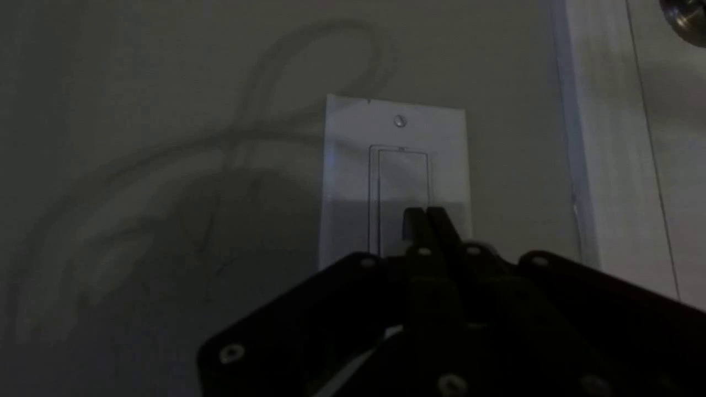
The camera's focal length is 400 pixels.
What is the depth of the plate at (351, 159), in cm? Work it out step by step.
Real size ≈ 8.1 cm
Opposite edges: (323, 182), (470, 189)
Size in pixels = √((470 - 323)² + (189 - 182)²) = 147 px
Distance from the camera = focal length × real size / size in pixels = 400 × 8.1 / 147 = 22.0 cm
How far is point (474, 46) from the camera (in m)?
0.25
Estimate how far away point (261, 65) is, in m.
0.22
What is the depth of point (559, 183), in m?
0.24
